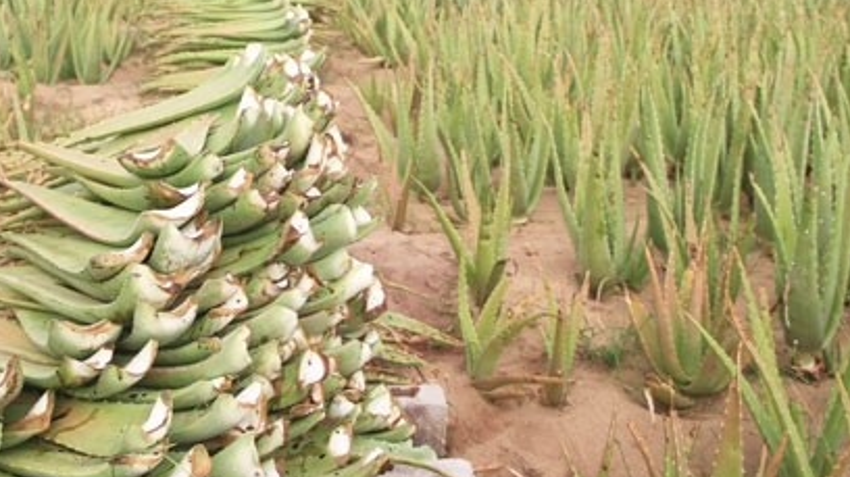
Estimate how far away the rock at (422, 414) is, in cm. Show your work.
Edges: (420, 384), (439, 456)
True size ~ 12.1 cm
Size in the image = sqrt((439 - 420)**2 + (456 - 384)**2) = 74 px
Focal length ~ 1050 px
Distance from the camera = focal length * true size / size in the image = 1050 * 12.1 / 74 = 171.7 cm
